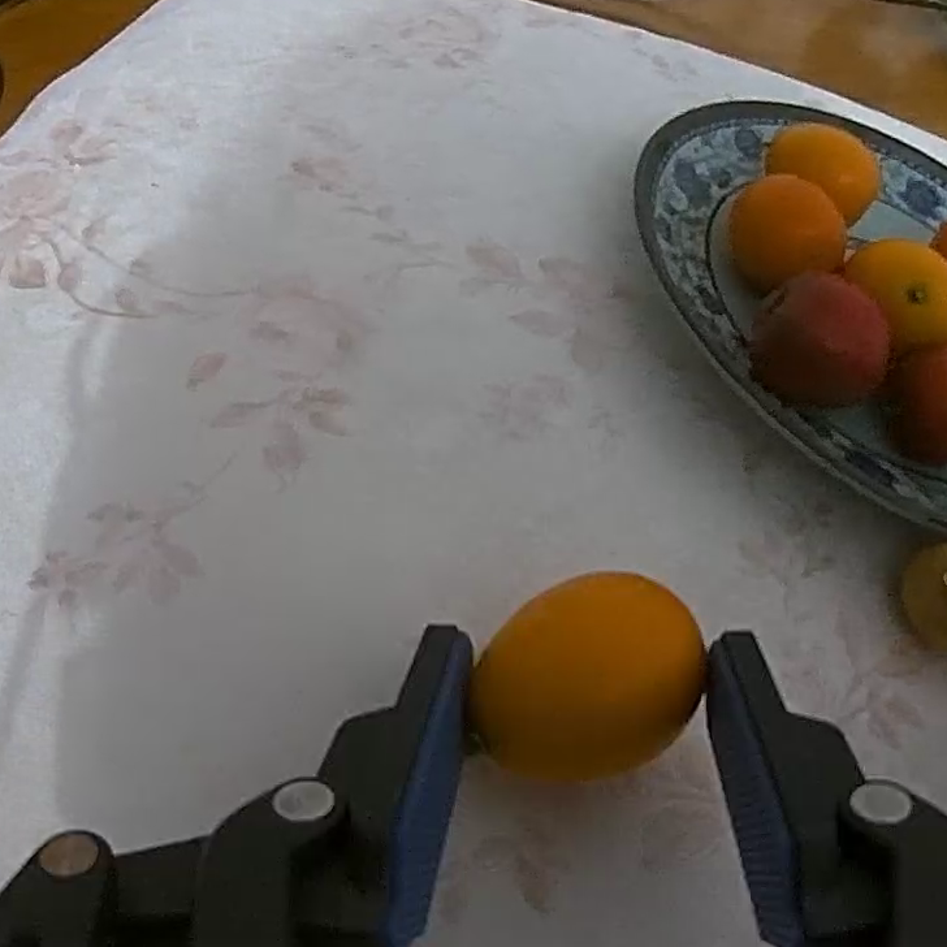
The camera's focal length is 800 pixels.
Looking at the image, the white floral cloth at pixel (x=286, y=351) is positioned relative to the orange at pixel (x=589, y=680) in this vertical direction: up.
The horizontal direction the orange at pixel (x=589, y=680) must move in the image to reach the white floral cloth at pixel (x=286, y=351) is left.
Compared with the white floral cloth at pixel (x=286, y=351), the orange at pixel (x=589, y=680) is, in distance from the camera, closer.
